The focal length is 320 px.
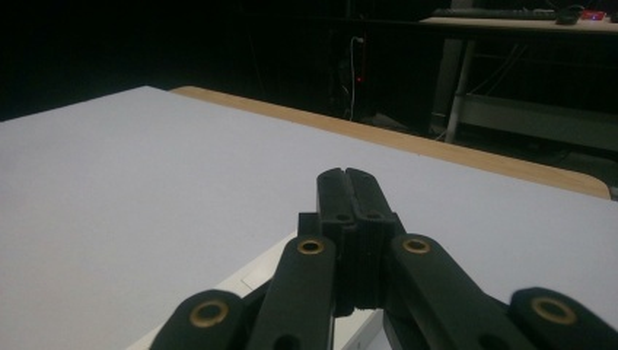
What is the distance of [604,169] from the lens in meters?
1.567

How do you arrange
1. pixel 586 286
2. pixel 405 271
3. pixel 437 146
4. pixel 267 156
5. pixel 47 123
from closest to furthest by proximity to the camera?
pixel 405 271 < pixel 586 286 < pixel 267 156 < pixel 437 146 < pixel 47 123

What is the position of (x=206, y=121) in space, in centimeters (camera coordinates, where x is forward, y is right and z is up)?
(51.9, -16.8, 8.7)

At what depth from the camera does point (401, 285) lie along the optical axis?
2.55 inches

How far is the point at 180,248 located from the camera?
265 mm

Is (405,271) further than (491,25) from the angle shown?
No

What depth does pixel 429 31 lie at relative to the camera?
1117 millimetres

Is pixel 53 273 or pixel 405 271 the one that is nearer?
pixel 405 271

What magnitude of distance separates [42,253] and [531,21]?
4.938ft

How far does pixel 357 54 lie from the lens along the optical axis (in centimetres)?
212.2

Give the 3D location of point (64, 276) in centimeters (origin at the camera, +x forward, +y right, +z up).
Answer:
(23.8, -18.4, -7.7)

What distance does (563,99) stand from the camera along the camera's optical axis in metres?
1.628

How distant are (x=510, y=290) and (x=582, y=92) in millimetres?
1898

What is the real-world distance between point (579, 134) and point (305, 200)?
1.734 m

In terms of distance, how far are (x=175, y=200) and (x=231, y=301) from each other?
0.961 feet

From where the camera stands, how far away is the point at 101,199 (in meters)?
0.326

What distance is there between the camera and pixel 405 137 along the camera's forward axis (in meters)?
0.496
